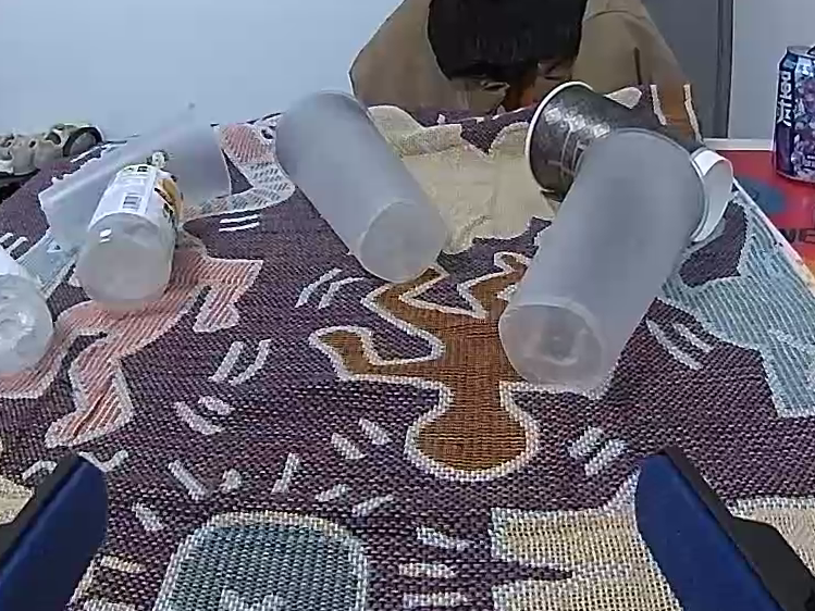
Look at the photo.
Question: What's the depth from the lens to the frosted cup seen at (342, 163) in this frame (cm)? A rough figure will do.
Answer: 46 cm

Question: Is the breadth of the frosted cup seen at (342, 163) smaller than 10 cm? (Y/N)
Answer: Y

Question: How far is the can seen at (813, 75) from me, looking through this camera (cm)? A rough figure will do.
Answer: 45 cm

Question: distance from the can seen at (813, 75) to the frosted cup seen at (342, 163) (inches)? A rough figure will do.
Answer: 15 in

